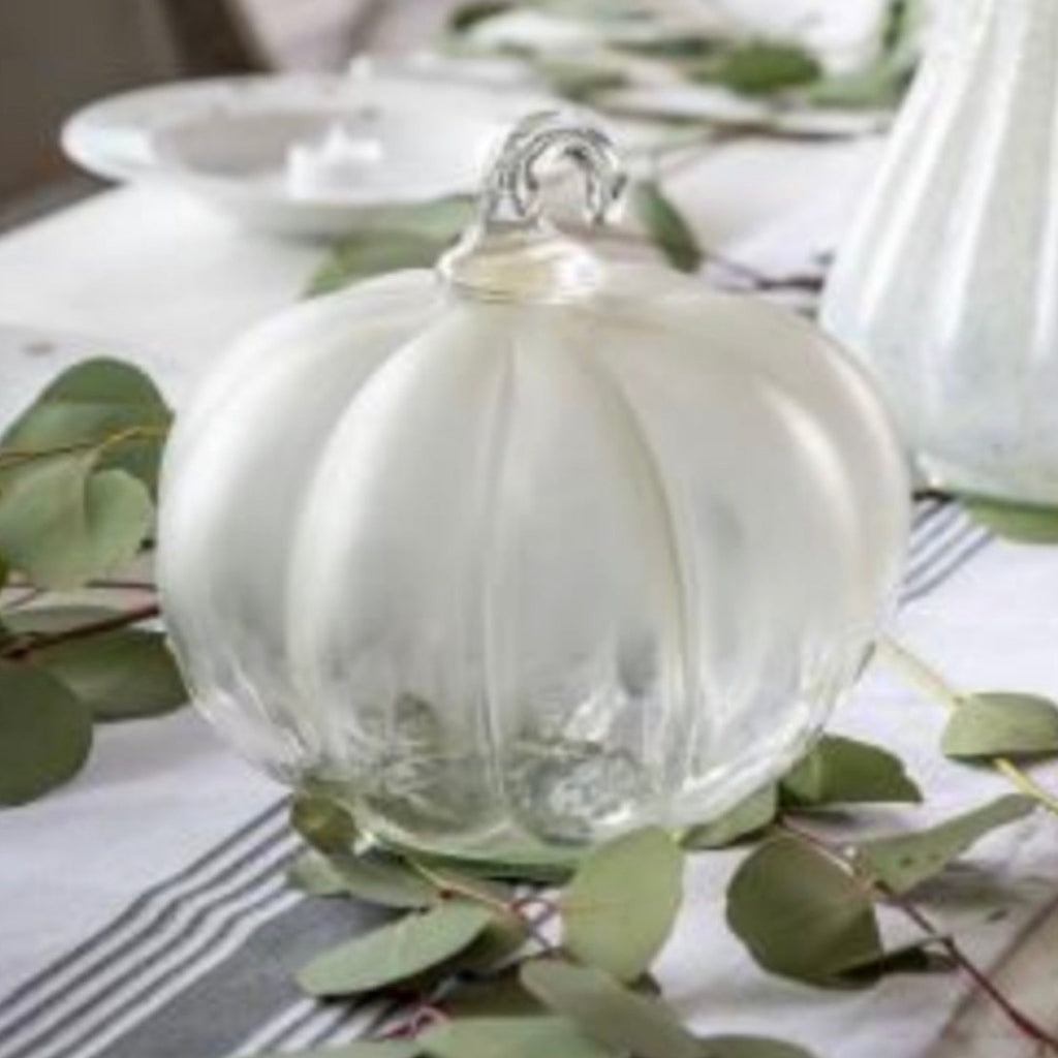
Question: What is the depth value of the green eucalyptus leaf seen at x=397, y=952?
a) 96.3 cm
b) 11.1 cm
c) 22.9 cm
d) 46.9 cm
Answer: a

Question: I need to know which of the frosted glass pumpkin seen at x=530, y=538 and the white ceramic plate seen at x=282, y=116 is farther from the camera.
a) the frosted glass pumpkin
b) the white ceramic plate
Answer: b

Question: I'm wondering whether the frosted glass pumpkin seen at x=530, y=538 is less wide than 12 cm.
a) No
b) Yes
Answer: a

